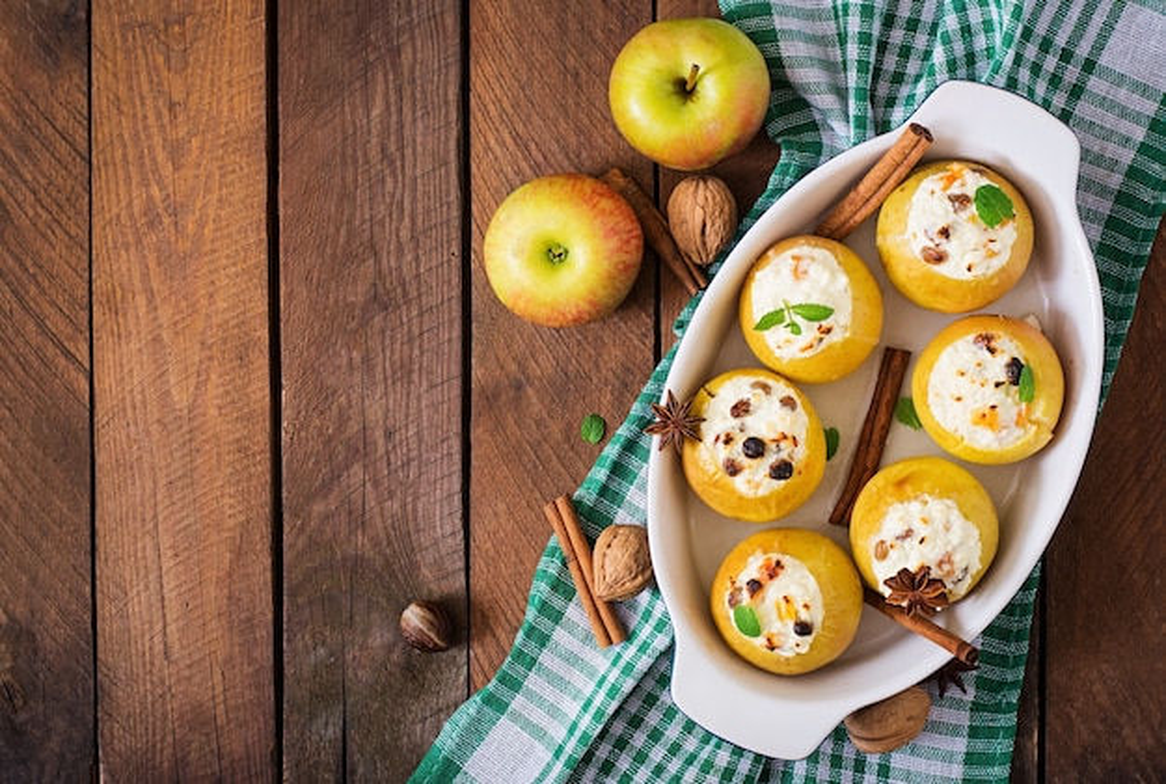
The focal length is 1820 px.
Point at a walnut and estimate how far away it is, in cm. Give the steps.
Location: (703, 218)
Endpoints: (701, 175), (703, 265)
Size in the image = √((703 - 701)² + (265 - 175)²) = 90 px
Real size ≈ 4.2 cm
Distance from the camera = focal length × real size / size in the image = 1820 × 4.2 / 90 = 84.9 cm
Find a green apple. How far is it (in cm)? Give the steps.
Location: (563, 250)
Endpoints: (487, 274), (639, 226)
Size in the image = √((639 - 487)² + (274 - 226)²) = 159 px
Real size ≈ 7.5 cm
Distance from the camera = focal length × real size / size in the image = 1820 × 7.5 / 159 = 85.8 cm
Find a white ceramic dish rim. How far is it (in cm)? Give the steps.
Location: (1029, 485)
Endpoints: (732, 742), (1040, 110)
Size in the image = √((1040 - 732)² + (742 - 110)²) = 703 px
Real size ≈ 31.1 cm
Distance from the camera = focal length × real size / size in the image = 1820 × 31.1 / 703 = 80.5 cm
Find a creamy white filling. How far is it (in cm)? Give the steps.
Location: (755, 432)
Endpoints: (744, 377), (768, 492)
Size in the image = √((768 - 744)² + (492 - 377)²) = 117 px
Real size ≈ 5.2 cm
Distance from the camera = focal length × real size / size in the image = 1820 × 5.2 / 117 = 80.9 cm
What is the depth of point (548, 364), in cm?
89.7
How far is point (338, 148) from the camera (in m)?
0.91
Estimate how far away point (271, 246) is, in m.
0.92
